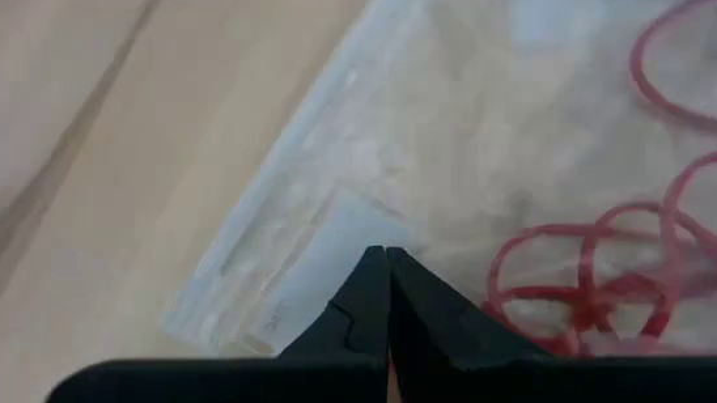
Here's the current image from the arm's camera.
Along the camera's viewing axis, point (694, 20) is 113 mm out.
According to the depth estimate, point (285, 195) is 120 mm from the camera.
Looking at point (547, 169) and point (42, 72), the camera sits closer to point (547, 169).
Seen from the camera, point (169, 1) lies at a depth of 134 mm.
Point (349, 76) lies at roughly 125 mm from the camera.
